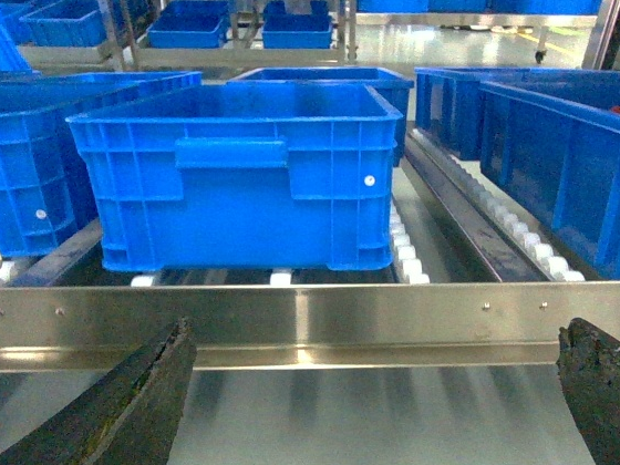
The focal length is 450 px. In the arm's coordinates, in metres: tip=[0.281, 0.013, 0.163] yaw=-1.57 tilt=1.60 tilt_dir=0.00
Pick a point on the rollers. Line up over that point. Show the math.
Rollers: pixel (409, 260)
Where the gripper would land: below the picture
Offset right in the picture ≈ 0.079 m
Offset up in the picture ≈ 0.361 m
Picture right, in the arm's axes = (cos(yaw), sin(yaw)) = (cos(-1.57), sin(-1.57)) = (0.001, -1.000)
Picture up, in the arm's axes = (-sin(yaw), cos(yaw)) = (1.000, 0.001)
Move = offset right × picture right + offset up × picture up = 0.079 × (0.001, -1.000) + 0.361 × (1.000, 0.001) = (0.361, -0.079) m
Goal = tip + move = (0.281, 0.013) + (0.361, -0.079) = (0.642, -0.066) m
Distance to move = √(0.361² + (-0.079)²) = 0.370 m
Lined up before moving (within 0.02 m)? 0.370 ≥ 0.02, so no
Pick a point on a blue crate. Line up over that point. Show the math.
Blue crate: pixel (243, 176)
Where the gripper would land: below the picture
Offset right in the picture ≈ -0.098 m
Offset up in the picture ≈ 0.326 m
Picture right, in the arm's axes = (cos(yaw), sin(yaw)) = (cos(-1.57), sin(-1.57)) = (0.001, -1.000)
Picture up, in the arm's axes = (-sin(yaw), cos(yaw)) = (1.000, 0.001)
Move = offset right × picture right + offset up × picture up = -0.098 × (0.001, -1.000) + 0.326 × (1.000, 0.001) = (0.326, 0.098) m
Goal = tip + move = (0.281, 0.013) + (0.326, 0.098) = (0.607, 0.111) m
Distance to move = √(0.326² + 0.098²) = 0.340 m
Lined up before moving (within 0.02 m)? 0.340 ≥ 0.02, so no
